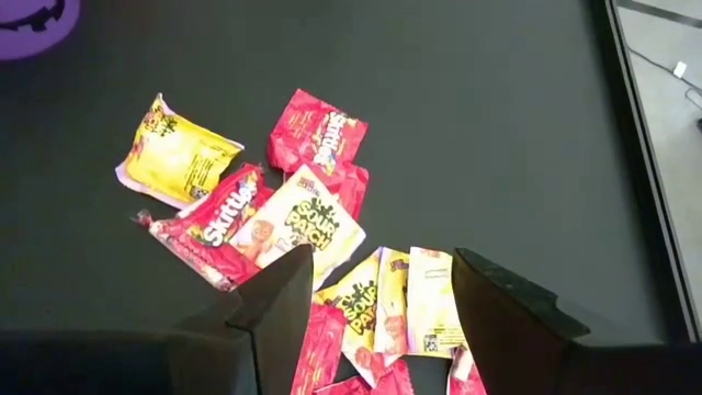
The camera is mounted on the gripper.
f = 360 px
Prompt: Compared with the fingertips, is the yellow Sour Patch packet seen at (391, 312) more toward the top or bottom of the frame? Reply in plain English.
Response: The yellow Sour Patch packet seen at (391, 312) is closer to the bottom edge than the fingertips.

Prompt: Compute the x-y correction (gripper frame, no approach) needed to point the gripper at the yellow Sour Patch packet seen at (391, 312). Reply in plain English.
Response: The in-plane displacement from the gripper axis to the yellow Sour Patch packet seen at (391, 312) amounts to 1.7 centimetres right and 12.6 centimetres down.

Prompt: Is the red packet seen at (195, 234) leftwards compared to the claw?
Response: Yep

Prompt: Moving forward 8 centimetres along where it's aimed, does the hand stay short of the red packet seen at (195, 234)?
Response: Yep

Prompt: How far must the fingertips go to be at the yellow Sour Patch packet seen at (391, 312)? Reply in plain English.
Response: The Euclidean distance from the gripper fingertips to the yellow Sour Patch packet seen at (391, 312) is 18.4 centimetres.

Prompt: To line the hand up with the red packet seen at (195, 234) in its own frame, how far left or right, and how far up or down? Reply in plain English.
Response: The in-plane displacement from the gripper axis to the red packet seen at (195, 234) amounts to 12.4 centimetres left and 5.7 centimetres down.

